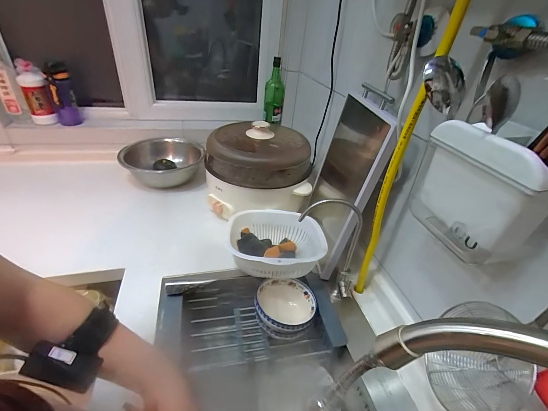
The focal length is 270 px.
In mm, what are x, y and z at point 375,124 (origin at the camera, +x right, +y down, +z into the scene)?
(408, -328, 1078)

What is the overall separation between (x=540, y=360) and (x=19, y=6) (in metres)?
1.24

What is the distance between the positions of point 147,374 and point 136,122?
1.02 m

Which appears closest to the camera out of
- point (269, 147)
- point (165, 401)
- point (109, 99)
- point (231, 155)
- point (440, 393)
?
point (165, 401)

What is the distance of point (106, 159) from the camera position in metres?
1.03

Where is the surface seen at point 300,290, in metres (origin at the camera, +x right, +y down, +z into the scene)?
(0.065, 0.208, 0.658)

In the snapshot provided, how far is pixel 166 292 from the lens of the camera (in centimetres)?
59.9

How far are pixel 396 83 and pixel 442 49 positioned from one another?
16.3 centimetres

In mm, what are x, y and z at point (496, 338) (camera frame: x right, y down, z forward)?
(155, 92, 187)

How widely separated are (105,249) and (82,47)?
72.1 cm

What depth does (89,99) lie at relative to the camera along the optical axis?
1.04m

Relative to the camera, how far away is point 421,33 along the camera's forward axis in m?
0.45

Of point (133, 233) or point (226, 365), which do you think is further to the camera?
point (133, 233)

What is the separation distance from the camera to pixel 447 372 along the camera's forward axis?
0.41 meters

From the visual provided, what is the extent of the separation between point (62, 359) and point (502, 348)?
0.40 m

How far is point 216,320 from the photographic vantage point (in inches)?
25.94

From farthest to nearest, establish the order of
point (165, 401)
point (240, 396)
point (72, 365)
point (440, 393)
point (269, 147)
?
point (269, 147)
point (240, 396)
point (440, 393)
point (165, 401)
point (72, 365)

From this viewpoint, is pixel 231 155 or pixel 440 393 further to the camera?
pixel 231 155

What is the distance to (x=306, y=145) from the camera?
844 millimetres

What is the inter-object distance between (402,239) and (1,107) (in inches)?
51.22

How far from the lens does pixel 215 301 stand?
691mm

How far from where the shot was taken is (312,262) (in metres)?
0.60
